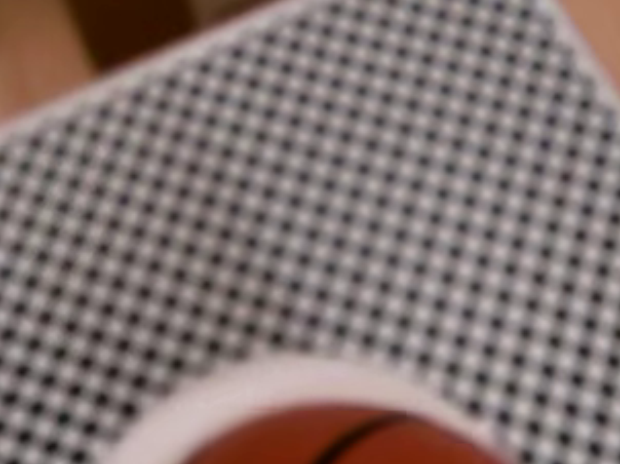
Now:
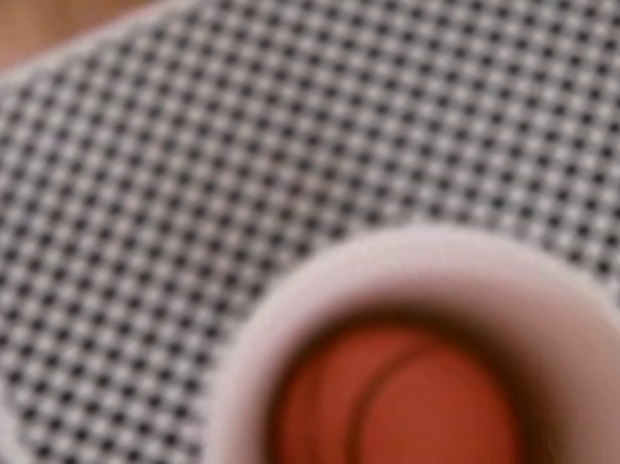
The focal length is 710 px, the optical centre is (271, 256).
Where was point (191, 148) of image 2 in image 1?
[100, 245]
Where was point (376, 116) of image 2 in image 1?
[287, 209]
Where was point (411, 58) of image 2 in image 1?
[321, 153]
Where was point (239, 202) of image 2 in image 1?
[148, 299]
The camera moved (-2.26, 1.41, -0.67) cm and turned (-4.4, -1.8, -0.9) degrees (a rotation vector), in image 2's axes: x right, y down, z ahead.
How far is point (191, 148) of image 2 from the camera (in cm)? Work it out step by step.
In image 1: (100, 245)
Lens distortion: small
With the camera's turn undone = (100, 245) rotated by (4.4, 1.8, 0.9) degrees = (123, 188)
Disparity in x = 123 - 191 = -68 px
Pixels from centre = 123 - 271 = -148 px
Depth = (focal length × move right - pixels from centre × move ahead) / disparity = (710 × (-2.26) - (-148) × (-0.67)) / (-68) = (-1604.6 - 99.16) / (-68) = -1703.76 / (-68) = 25.1 cm
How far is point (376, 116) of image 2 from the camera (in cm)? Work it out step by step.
In image 1: (287, 209)
Lens distortion: small
With the camera's turn undone = (287, 209) rotated by (4.4, 1.8, 0.9) degrees = (311, 154)
Disparity in x = 311 - 376 = -65 px
Pixels from centre = 311 - 271 = 40 px
Depth = (focal length × move right - pixels from centre × move ahead) / disparity = (710 × (-2.26) - 40 × (-0.67)) / (-65) = (-1604.6 - (-26.8)) / (-65) = -1577.8 / (-65) = 24.3 cm
